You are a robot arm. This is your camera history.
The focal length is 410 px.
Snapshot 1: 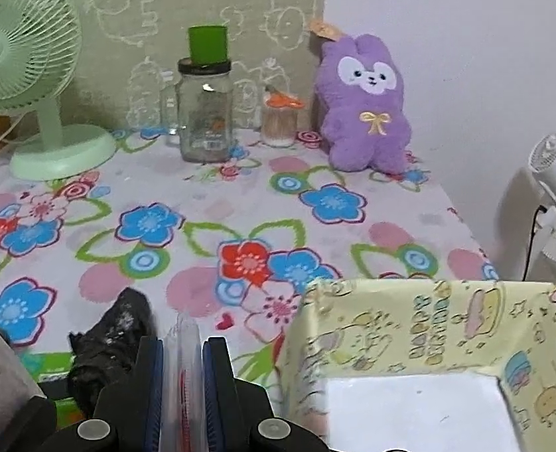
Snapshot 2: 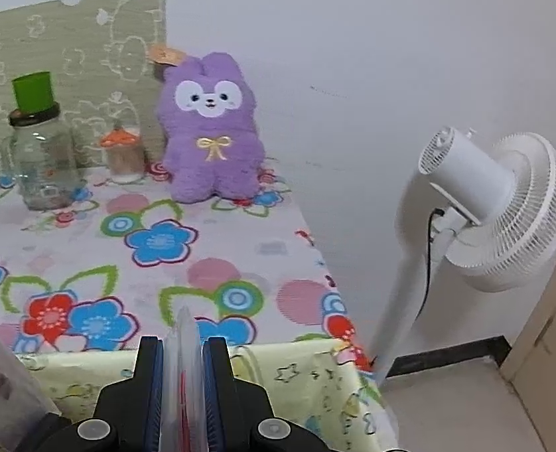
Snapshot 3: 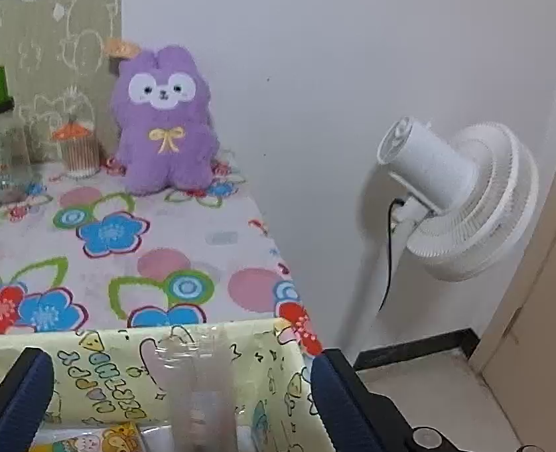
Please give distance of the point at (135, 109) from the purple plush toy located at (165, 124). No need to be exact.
about 5 cm
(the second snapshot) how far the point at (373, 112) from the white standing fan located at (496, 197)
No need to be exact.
about 26 cm
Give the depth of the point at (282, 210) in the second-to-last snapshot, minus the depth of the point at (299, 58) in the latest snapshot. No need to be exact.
-10 cm
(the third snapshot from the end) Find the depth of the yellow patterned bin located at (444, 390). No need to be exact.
about 28 cm
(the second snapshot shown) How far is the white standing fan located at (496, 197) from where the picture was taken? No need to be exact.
about 60 cm
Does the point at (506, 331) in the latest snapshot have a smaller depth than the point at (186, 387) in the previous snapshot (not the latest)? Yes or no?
no
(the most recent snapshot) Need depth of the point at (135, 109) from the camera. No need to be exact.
about 50 cm
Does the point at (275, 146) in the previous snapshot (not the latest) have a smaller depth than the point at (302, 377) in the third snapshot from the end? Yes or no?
no
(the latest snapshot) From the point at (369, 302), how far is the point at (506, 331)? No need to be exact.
about 53 cm
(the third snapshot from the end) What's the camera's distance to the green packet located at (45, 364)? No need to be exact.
about 24 cm
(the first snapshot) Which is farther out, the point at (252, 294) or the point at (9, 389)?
the point at (252, 294)
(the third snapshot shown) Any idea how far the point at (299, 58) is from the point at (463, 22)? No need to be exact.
about 36 cm
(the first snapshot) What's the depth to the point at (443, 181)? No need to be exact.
about 77 cm
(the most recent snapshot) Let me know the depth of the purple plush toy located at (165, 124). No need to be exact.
about 50 cm
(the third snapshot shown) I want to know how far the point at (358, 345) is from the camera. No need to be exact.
about 109 cm
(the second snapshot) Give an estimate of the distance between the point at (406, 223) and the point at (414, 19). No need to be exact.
about 41 cm
